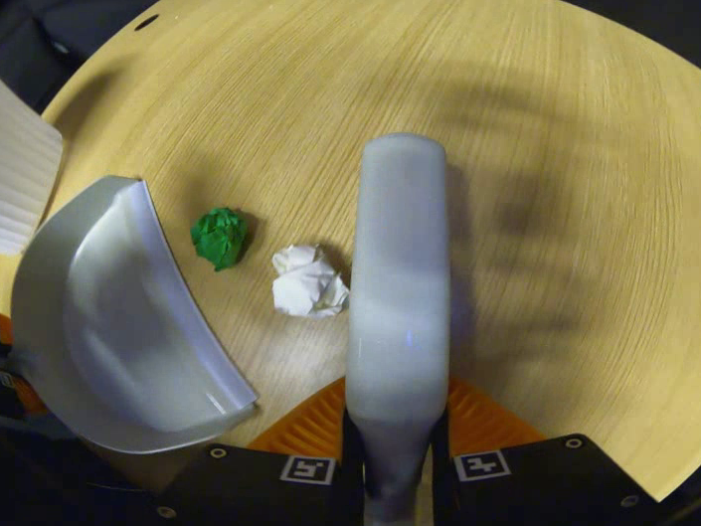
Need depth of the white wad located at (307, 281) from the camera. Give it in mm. 147 mm
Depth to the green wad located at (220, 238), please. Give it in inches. 6.4 in
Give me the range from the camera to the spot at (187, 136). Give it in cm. 20.6 cm
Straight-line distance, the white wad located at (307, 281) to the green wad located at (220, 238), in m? 0.059 m
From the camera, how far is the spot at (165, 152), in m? 0.208 m
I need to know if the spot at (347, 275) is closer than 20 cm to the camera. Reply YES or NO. YES
